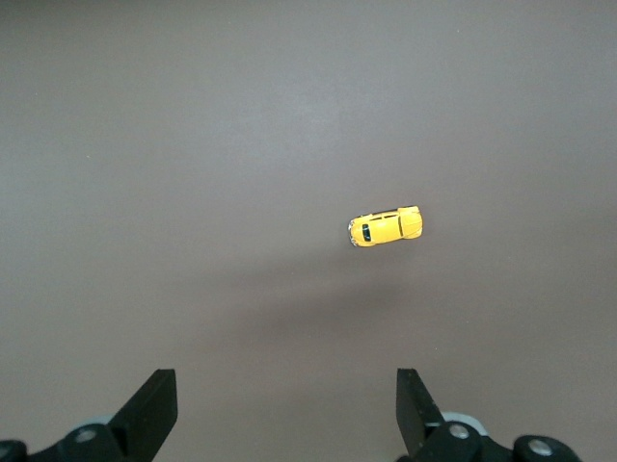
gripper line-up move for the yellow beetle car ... right 96 millimetres, up 36 millimetres
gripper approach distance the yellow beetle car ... 376 millimetres
